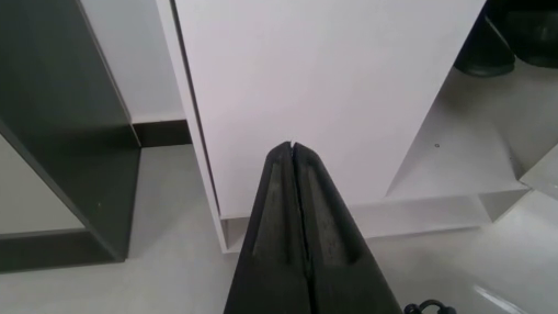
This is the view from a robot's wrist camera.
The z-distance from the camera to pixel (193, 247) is 51 cm.
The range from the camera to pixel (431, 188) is 46 cm.
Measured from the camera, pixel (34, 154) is 30 cm away.
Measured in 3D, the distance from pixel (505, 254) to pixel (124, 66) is 62 cm.
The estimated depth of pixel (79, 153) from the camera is 39 cm.
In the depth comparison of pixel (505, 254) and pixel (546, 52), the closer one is pixel (546, 52).
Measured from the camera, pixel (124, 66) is 50 cm away.
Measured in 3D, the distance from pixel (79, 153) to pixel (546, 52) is 49 cm.
